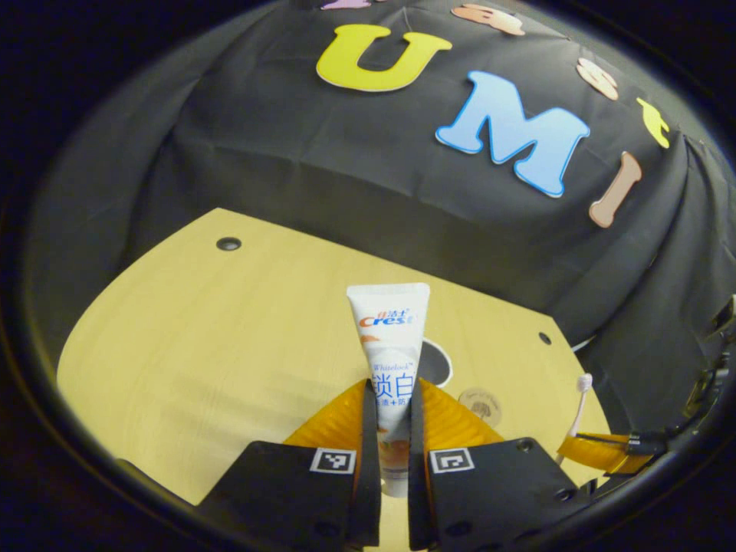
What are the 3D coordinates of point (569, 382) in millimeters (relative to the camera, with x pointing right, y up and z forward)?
(544, -337, 440)

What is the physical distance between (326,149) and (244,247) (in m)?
0.319

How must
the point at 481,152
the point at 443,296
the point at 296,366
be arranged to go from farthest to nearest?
the point at 443,296, the point at 481,152, the point at 296,366

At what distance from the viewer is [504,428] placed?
0.296 metres

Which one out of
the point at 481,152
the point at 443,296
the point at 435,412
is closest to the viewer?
the point at 435,412

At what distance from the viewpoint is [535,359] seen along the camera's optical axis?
496mm

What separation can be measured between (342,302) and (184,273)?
0.327m

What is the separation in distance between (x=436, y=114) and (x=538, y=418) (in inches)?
30.77

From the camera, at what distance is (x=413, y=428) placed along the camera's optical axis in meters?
0.085

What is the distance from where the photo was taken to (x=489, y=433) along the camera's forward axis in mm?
71

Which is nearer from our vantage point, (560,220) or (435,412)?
(435,412)

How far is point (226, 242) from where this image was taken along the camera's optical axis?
1.645ft

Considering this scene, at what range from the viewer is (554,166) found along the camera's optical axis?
1.425ft

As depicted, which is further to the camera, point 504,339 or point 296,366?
point 504,339

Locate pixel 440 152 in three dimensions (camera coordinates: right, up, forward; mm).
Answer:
(158, 325, 479)

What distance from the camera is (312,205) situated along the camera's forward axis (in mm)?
584

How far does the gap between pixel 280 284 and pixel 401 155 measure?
41.2 centimetres

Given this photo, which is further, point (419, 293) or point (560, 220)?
point (560, 220)

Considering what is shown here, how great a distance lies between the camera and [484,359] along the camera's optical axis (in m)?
0.446

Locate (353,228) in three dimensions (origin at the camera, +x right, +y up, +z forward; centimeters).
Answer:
(-3.7, 13.7, 60.8)

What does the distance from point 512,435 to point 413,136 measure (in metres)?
0.719

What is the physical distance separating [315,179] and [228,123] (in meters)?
0.340

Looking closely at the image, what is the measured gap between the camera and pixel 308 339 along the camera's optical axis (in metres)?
0.368
